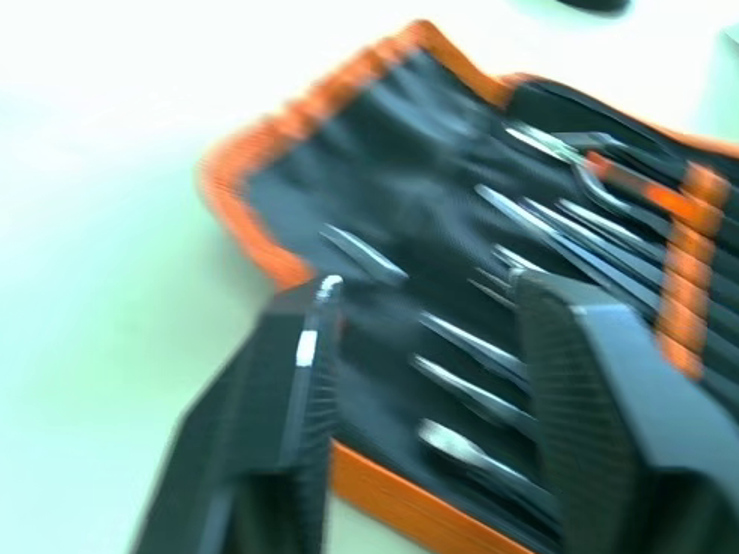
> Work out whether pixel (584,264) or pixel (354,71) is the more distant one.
pixel (354,71)
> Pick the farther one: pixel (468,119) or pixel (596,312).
pixel (468,119)
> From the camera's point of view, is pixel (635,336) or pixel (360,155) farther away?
pixel (360,155)
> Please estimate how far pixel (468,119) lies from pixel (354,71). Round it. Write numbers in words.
five centimetres
